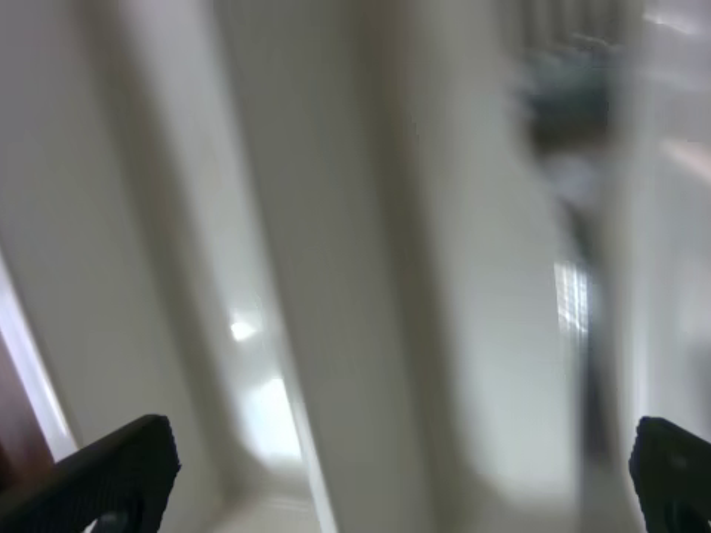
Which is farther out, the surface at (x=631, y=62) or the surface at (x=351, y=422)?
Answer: The surface at (x=351, y=422).
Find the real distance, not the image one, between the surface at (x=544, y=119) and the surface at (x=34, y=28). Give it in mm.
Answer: Around 172 mm.
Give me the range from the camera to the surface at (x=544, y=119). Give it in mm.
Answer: Around 129 mm.
